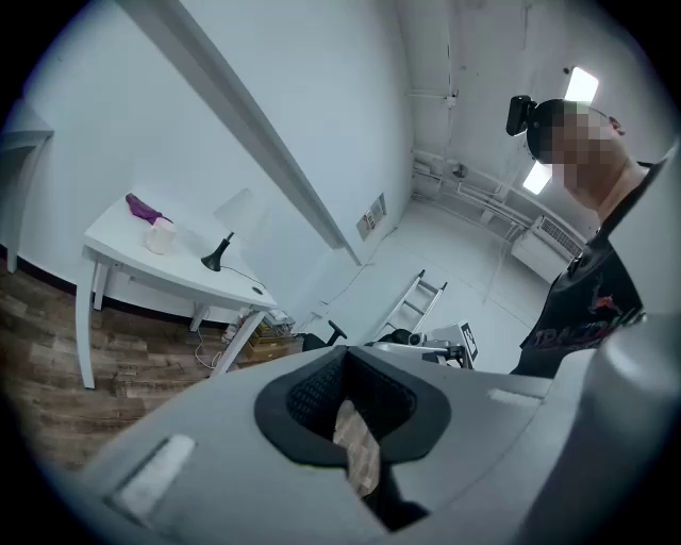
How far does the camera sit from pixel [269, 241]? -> 1186 mm
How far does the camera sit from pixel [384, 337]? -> 1484 mm
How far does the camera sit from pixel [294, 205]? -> 1182 mm
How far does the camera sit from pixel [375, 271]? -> 2387 mm
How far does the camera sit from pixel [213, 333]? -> 1073 mm
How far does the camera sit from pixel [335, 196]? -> 1256 mm
